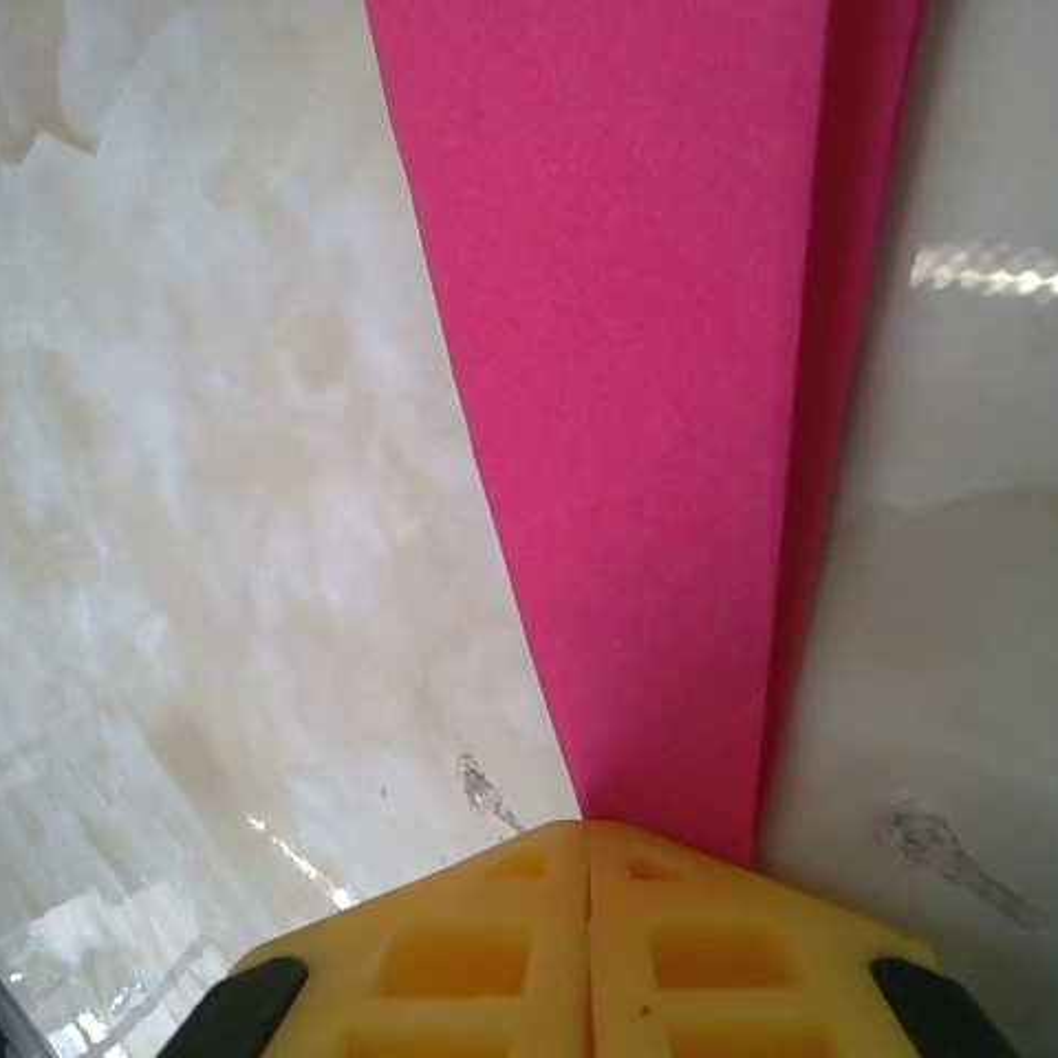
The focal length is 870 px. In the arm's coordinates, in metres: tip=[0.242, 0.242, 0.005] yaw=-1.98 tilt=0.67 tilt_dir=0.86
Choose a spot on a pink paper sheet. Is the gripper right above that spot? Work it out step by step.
Pink paper sheet: pixel (607, 153)
Where the gripper would land: (598, 864)
Error right in the image ~ 0.005 m
Error up in the image ~ 0.071 m
Image right, in the arm's axes = (cos(yaw), sin(yaw)) = (cos(-1.98), sin(-1.98)) = (-0.398, -0.917)
Image up, in the arm's axes = (-sin(yaw), cos(yaw)) = (0.917, -0.398)
Move = error right * image right + error up * image up = 0.005 * (-0.398, -0.917) + 0.071 * (0.917, -0.398) = (0.063, -0.033) m
Goal = tip + move = (0.242, 0.242) + (0.063, -0.033) = (0.305, 0.209) m
Length of the move = sqrt(0.063**2 + (-0.033)**2) = 0.071 m
Lined up (within 0.02 m)? 0.071 >= 0.02, so no
